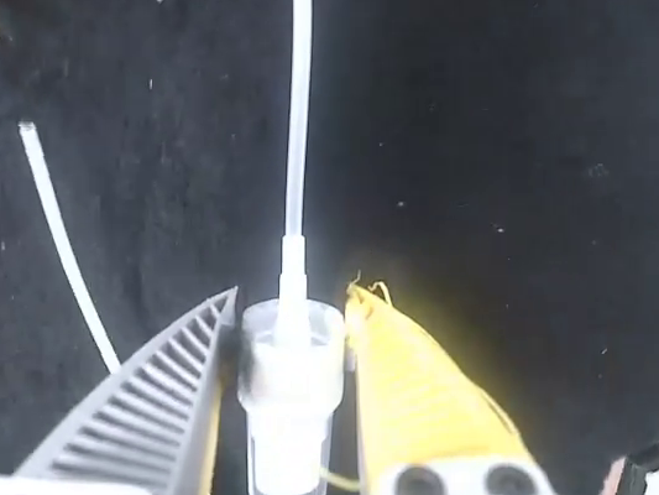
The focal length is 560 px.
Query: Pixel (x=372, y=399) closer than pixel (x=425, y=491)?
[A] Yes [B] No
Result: B
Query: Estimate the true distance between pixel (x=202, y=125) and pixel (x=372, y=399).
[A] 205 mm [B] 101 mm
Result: B
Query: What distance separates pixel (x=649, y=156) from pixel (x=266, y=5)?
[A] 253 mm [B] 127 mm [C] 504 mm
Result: B
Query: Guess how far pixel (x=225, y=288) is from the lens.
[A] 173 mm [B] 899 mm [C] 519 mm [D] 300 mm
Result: A
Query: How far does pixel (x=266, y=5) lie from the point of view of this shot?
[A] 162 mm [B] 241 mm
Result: A
